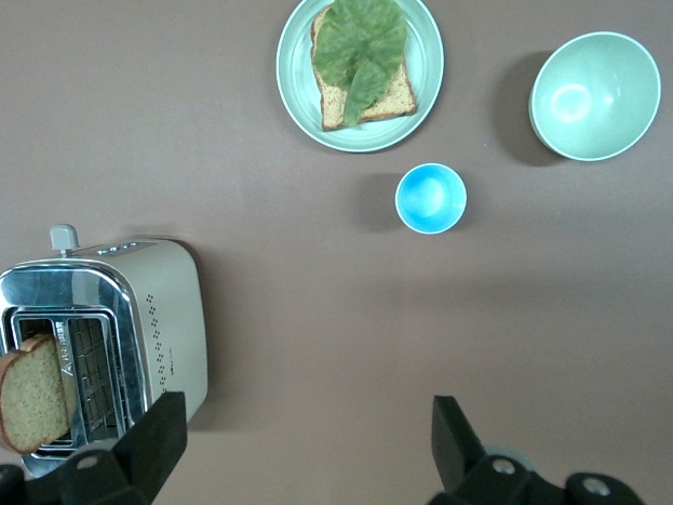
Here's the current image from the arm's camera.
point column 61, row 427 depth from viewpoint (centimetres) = 42.8
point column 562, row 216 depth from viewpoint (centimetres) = 53.2
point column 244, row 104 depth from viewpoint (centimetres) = 53.7
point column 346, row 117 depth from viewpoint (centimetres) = 49.6
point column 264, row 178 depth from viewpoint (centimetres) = 55.0
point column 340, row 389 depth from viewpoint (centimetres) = 59.1
